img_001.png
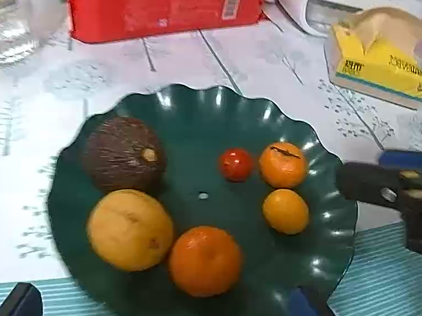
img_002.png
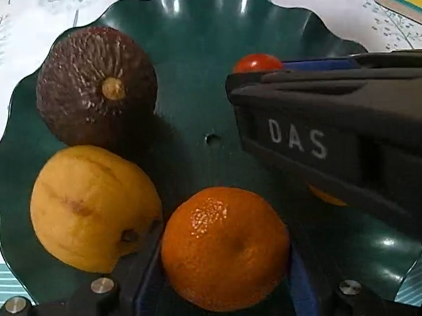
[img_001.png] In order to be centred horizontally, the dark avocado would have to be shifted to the right.
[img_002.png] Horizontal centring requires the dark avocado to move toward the right.
